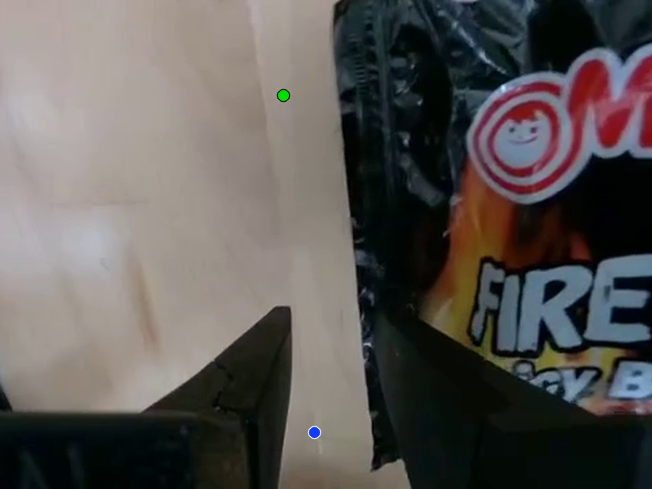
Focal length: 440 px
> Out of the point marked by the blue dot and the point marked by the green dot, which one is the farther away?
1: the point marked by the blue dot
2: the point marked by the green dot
1
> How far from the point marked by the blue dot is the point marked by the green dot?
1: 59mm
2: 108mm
2
